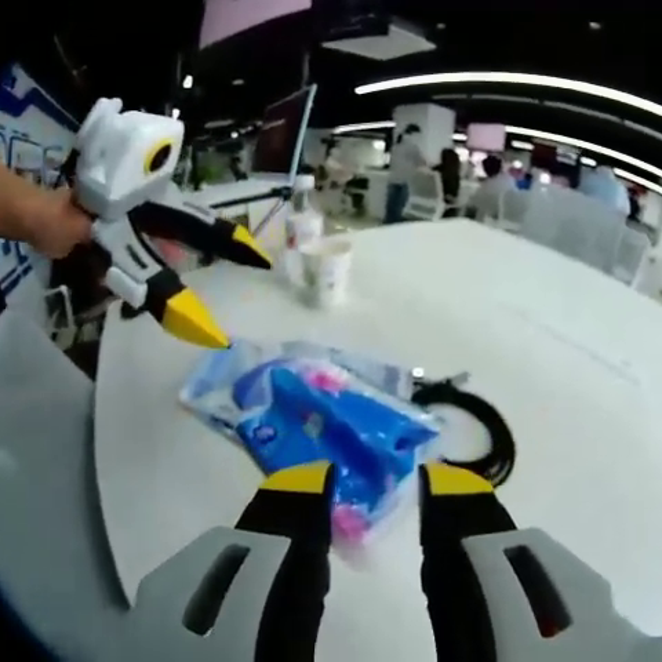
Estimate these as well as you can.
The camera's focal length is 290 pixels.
**Looking at the picture, what's the actual width of the white paper cup @ x=326, y=258? Roughly is fine.**
about 0.06 m

